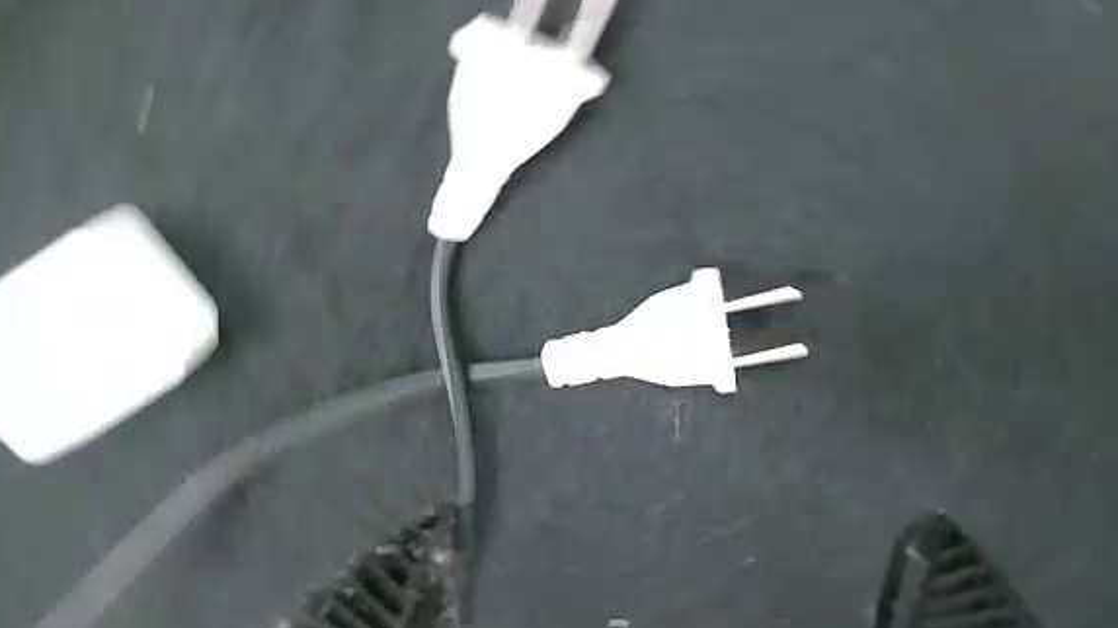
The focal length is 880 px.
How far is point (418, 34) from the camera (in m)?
0.161
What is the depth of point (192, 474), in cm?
20.3
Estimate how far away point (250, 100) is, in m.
0.166
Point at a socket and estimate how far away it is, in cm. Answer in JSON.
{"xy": [73, 334], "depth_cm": 17.2}
